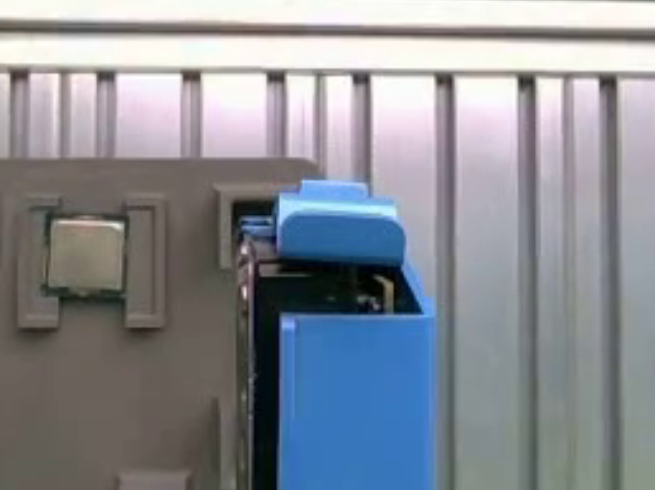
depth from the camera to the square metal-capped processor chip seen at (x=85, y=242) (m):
0.440
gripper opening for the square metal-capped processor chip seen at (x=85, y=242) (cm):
3.4
